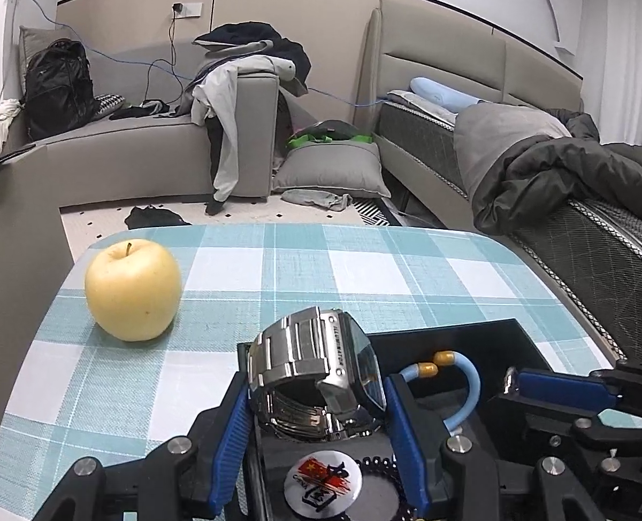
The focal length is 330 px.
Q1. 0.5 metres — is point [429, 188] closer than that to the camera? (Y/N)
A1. N

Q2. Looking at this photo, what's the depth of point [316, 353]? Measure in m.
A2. about 0.089 metres

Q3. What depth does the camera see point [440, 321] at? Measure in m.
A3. about 0.289 metres

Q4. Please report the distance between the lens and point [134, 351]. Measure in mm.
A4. about 214 millimetres

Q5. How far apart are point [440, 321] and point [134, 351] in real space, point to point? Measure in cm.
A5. about 26.4 centimetres

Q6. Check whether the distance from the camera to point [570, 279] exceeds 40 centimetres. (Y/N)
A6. Y

